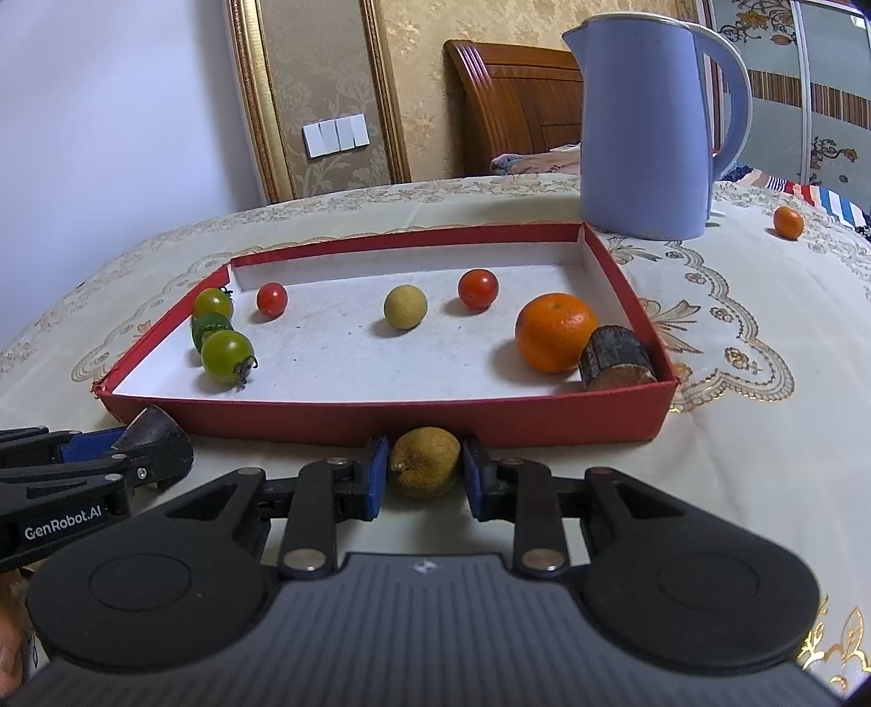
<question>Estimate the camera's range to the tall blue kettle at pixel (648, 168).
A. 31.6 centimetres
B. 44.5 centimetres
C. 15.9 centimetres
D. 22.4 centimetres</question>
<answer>A</answer>
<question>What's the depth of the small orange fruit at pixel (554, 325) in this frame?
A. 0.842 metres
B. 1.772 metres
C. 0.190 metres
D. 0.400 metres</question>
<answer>C</answer>
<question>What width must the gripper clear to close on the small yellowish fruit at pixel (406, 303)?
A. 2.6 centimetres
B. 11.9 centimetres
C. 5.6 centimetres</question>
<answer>A</answer>
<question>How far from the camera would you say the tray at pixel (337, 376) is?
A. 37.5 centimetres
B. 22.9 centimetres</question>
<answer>B</answer>
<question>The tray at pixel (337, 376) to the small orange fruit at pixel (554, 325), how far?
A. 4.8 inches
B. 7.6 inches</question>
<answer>A</answer>
